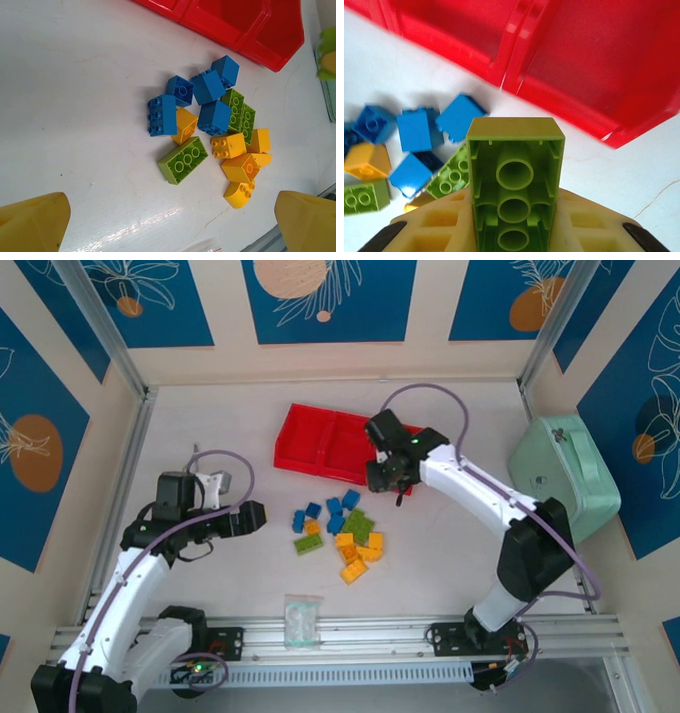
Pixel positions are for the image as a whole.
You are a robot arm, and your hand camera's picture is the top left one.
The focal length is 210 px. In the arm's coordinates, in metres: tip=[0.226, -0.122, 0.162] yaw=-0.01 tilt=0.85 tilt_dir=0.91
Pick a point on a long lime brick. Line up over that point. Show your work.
Long lime brick: at (183, 160)
Going straight down, the gripper lands at: (91, 181)
Gap right in the image ≈ 0.105 m
Gap up in the image ≈ 0.022 m
Image right, in the arm's axes = (cos(yaw), sin(yaw)) = (cos(-0.01), sin(-0.01)) = (1.000, -0.010)
Image up, in the arm's axes = (-sin(yaw), cos(yaw)) = (0.010, 1.000)
Move = gap right * image right + gap up * image up = 0.105 * (1.000, -0.010) + 0.022 * (0.010, 1.000) = (0.105, 0.021) m
Goal = tip + move = (0.226, -0.122) + (0.105, 0.021) = (0.331, -0.101) m
Distance to move = sqrt(0.105^2 + 0.021^2) = 0.107 m
Already lined up (within 0.02 m)? 0.107 >= 0.02, so no
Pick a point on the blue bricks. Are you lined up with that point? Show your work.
Blue bricks: at (210, 86)
Going straight down, the gripper lands at: (91, 181)
Gap right in the image ≈ 0.145 m
Gap up in the image ≈ 0.123 m
Image right, in the arm's axes = (cos(yaw), sin(yaw)) = (cos(-0.01), sin(-0.01)) = (1.000, -0.010)
Image up, in the arm's axes = (-sin(yaw), cos(yaw)) = (0.010, 1.000)
Move = gap right * image right + gap up * image up = 0.145 * (1.000, -0.010) + 0.123 * (0.010, 1.000) = (0.146, 0.122) m
Goal = tip + move = (0.226, -0.122) + (0.146, 0.122) = (0.372, 0.000) m
Distance to move = sqrt(0.146^2 + 0.122^2) = 0.190 m
Lined up (within 0.02 m)? 0.190 >= 0.02, so no
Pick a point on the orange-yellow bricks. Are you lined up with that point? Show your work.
Orange-yellow bricks: at (239, 165)
Going straight down, the gripper lands at: (91, 181)
Gap right in the image ≈ 0.195 m
Gap up in the image ≈ 0.015 m
Image right, in the arm's axes = (cos(yaw), sin(yaw)) = (cos(-0.01), sin(-0.01)) = (1.000, -0.010)
Image up, in the arm's axes = (-sin(yaw), cos(yaw)) = (0.010, 1.000)
Move = gap right * image right + gap up * image up = 0.195 * (1.000, -0.010) + 0.015 * (0.010, 1.000) = (0.195, 0.013) m
Goal = tip + move = (0.226, -0.122) + (0.195, 0.013) = (0.421, -0.109) m
Distance to move = sqrt(0.195^2 + 0.013^2) = 0.195 m
Lined up (within 0.02 m)? 0.195 >= 0.02, so no
